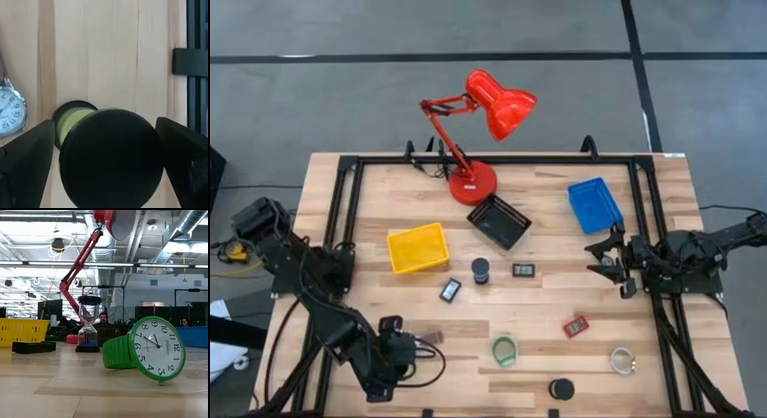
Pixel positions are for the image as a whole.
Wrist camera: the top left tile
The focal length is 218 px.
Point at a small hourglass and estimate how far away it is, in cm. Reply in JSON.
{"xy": [110, 158], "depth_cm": 8.6}
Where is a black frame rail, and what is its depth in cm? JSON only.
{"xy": [194, 46], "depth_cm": 21.4}
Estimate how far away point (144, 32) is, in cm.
20.2
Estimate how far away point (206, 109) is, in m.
0.21
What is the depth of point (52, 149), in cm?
9.9
